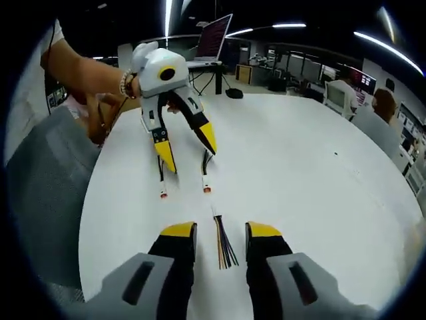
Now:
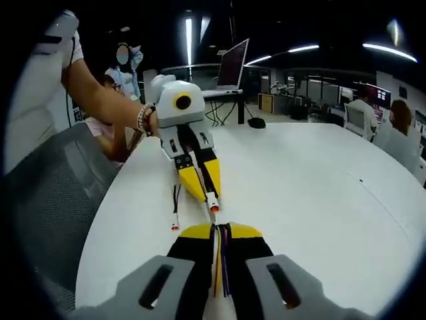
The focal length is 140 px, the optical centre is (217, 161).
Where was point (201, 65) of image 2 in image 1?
[179, 36]
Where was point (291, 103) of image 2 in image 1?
[270, 75]
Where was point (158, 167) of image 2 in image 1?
[139, 140]
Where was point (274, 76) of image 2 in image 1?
[254, 48]
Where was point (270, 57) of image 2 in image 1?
[252, 30]
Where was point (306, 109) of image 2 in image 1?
[285, 81]
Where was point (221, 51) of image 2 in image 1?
[201, 22]
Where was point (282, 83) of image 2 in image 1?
[262, 56]
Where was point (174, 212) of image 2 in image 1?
[161, 180]
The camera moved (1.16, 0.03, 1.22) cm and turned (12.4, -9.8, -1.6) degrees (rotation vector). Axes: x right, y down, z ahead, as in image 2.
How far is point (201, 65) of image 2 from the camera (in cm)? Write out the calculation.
Match in image 1: (179, 36)
Lens distortion: too large to triangulate
Depth ~ 487.1 cm
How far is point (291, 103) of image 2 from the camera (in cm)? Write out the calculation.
Match in image 1: (270, 75)
Lens distortion: too large to triangulate
Depth ~ 425.5 cm
